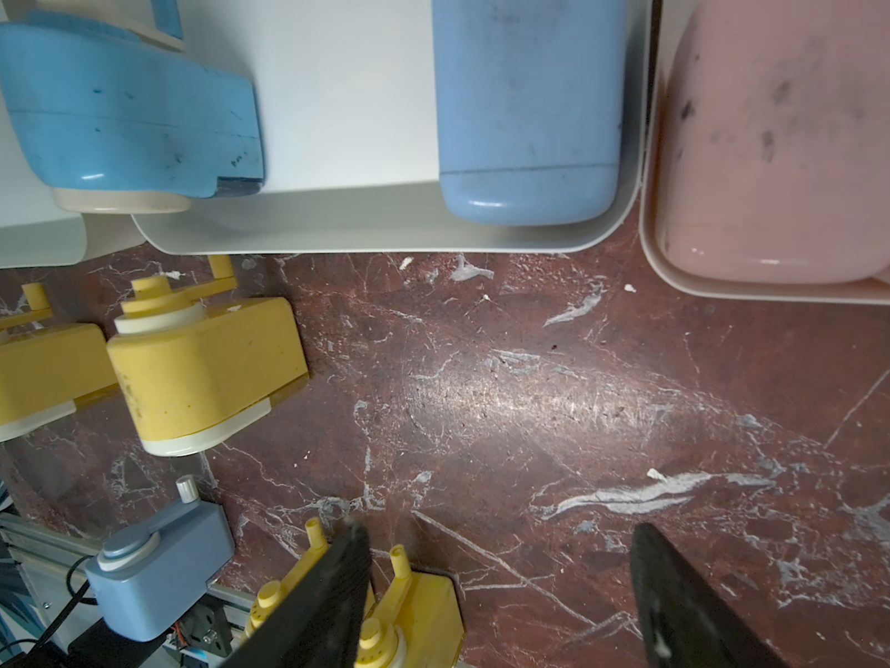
Question: How far should you strafe to line up with the yellow pencil sharpener at [208, 365]? A rough figure will do. Use a full sentence.
Answer: The lateral offset of the yellow pencil sharpener at [208, 365] from the gripper fingertips is 15 cm to the left.

Question: I need to know whether the white tray at [334, 59] is less than 10 cm from the hand's fingertips. Return a boolean.
Answer: False

Question: the light blue pencil sharpener at [156, 564] relative to the jaws, all three axes please
A rough figure will do. Use a full sentence.
Answer: Getting the fingertips onto the light blue pencil sharpener at [156, 564] requires moving 27 cm to the left, 20 cm down and 12 cm forward.

Question: Distance the end effector must still advance to come level with the yellow pencil sharpener at [208, 365]? A rough figure will do. Use a full sentence.
Answer: Measured along the approach axis, the fingertips are short of the yellow pencil sharpener at [208, 365] by 10 cm.

